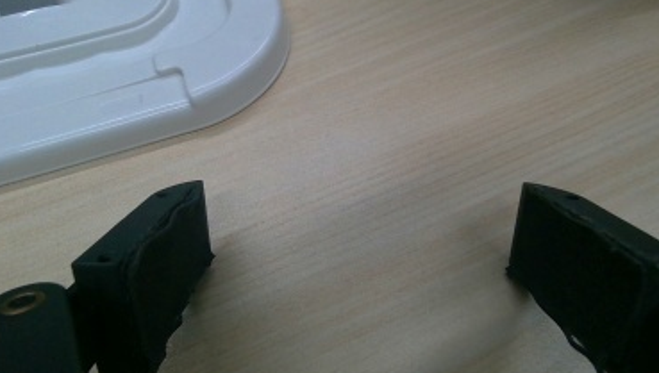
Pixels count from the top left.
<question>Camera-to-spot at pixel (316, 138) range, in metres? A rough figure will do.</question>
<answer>0.13</answer>
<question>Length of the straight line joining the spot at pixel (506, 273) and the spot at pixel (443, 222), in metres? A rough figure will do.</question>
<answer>0.02</answer>
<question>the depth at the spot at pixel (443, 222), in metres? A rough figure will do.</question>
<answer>0.11</answer>
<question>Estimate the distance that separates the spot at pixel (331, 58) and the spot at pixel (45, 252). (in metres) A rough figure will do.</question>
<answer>0.11</answer>
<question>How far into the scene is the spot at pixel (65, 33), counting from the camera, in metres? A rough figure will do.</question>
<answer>0.13</answer>
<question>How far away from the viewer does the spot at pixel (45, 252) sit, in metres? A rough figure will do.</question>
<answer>0.11</answer>
